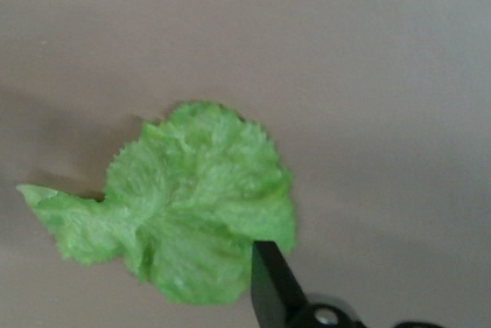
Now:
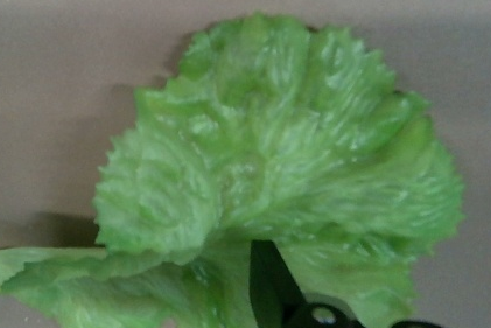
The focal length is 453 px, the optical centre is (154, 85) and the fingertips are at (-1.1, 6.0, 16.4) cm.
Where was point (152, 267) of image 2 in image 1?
[122, 217]
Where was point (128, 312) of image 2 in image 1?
[98, 243]
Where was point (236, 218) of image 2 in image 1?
[174, 207]
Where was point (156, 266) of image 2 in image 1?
[125, 216]
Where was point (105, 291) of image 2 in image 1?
[90, 226]
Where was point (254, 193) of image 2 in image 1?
[188, 195]
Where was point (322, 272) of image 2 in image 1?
[211, 251]
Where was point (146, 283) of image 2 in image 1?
[114, 227]
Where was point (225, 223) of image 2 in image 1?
[168, 208]
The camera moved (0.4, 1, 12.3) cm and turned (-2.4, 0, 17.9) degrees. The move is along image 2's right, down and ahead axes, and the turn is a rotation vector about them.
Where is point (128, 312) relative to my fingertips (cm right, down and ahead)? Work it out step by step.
In image 1: (98, 243)
Lens distortion: small
With the camera's turn undone = (98, 243) rotated by (2.4, 0, -17.9) degrees = (146, 232)
Parallax in y = 232 − 312 = -80 px
Pixels from centre = 232 − 85 = 147 px
Depth = (focal length × move down − pixels from centre × move ahead) ÷ parallax = (453 × 1 − 147 × 12.3) ÷ (-80) = (453 − 1808.1) ÷ (-80) = -1355.1 ÷ (-80) = 16.9 cm
Right of the camera = (x − centre x) × depth ÷ focal length = (128 − 154) × 16.9 ÷ 453 = -1.0 cm
Down from the camera = (y − centre y) × depth ÷ focal length = (312 − 85) × 16.9 ÷ 453 = 8.5 cm
Offset = (right, down, depth) − fingertips = (-1.0, 8.5, 16.9) − (-1.1, 6.0, 16.4) = (0.1, 2.5, 0.5) cm
Would the fingertips close on that exact spot? no
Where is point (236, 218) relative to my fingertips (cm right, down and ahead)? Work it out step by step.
In image 1: (174, 207)
Lens distortion: small
With the camera's turn undone = (174, 207) rotated by (2.4, 0, -17.9) degrees = (207, 175)
Parallax in y = 175 − 218 = -43 px
Pixels from centre = 175 − 85 = 90 px
Depth = (focal length × move down − pixels from centre × move ahead) ÷ parallax = (453 × 1 − 90 × 12.3) ÷ (-43) = (453 − 1107) ÷ (-43) = -654 ÷ (-43) = 15.2 cm
Right of the camera = (x − centre x) × depth ÷ focal length = (236 − 154) × 15.2 ÷ 453 = 2.8 cm
Down from the camera = (y − centre y) × depth ÷ focal length = (218 − 85) × 15.2 ÷ 453 = 4.5 cm
Offset = (right, down, depth) − fingertips = (2.8, 4.5, 15.2) − (-1.1, 6.0, 16.4) = (3.9, -1.5, -1.2) cm
Would the fingertips close on that exact spot? maybe
